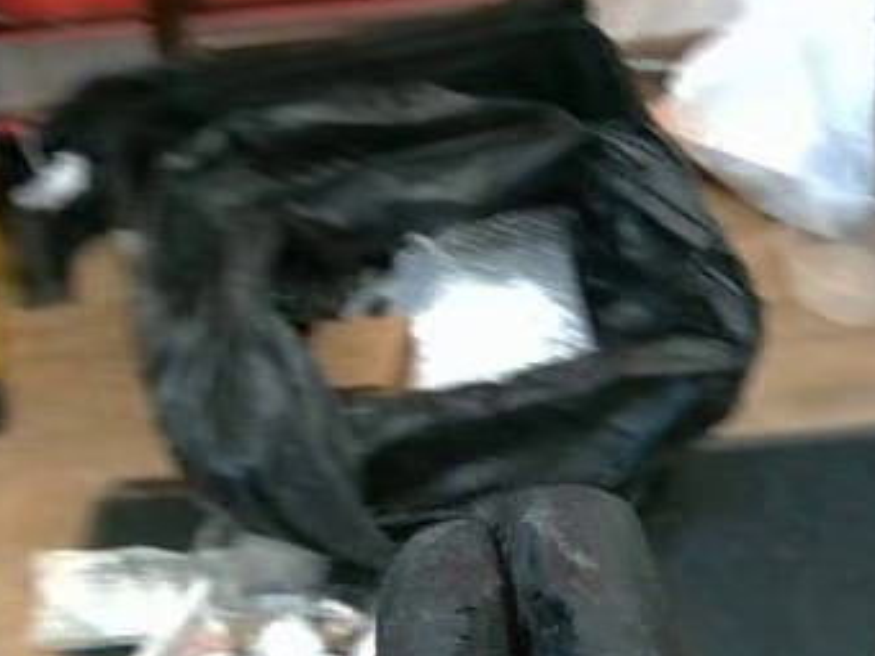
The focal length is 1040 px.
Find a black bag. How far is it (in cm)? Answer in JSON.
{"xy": [299, 158], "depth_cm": 95.5}
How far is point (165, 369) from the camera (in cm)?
77.2
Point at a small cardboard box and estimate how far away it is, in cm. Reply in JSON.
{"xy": [364, 353], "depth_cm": 89.3}
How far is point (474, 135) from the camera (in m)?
0.955
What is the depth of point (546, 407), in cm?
81.7
